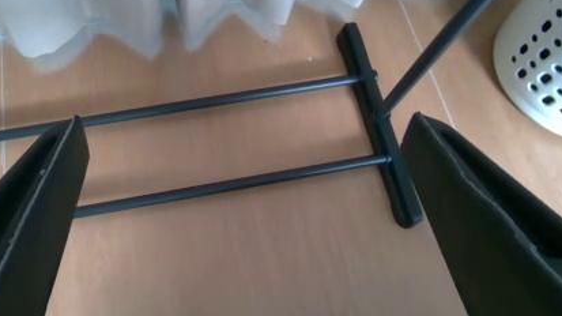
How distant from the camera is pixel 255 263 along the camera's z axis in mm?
742

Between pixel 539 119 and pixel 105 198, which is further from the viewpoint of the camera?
pixel 539 119

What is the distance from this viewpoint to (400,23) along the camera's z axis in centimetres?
95.6

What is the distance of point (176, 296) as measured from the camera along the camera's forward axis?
27.67 inches

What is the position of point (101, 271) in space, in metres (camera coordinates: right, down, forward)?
(-0.294, 0.186, 0.695)

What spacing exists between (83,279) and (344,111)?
0.553 m

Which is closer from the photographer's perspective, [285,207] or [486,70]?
[285,207]

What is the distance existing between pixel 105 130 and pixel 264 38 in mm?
363

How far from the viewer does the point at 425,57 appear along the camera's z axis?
2.144ft

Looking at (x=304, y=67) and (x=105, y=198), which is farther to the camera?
(x=304, y=67)

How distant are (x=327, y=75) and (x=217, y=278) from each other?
1.442 feet

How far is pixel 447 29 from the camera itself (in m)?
0.597

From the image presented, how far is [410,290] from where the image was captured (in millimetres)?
770

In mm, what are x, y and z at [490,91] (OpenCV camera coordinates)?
(402, -130, 928)

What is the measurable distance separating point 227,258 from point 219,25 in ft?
1.522

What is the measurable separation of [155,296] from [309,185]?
0.321 metres

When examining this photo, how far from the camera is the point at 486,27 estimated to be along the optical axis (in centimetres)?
98.1

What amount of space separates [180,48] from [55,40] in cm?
23.6

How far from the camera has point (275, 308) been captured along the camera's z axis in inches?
28.52

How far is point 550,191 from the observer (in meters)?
0.876

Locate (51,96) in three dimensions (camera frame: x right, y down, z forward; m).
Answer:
(-0.432, -0.117, 0.780)
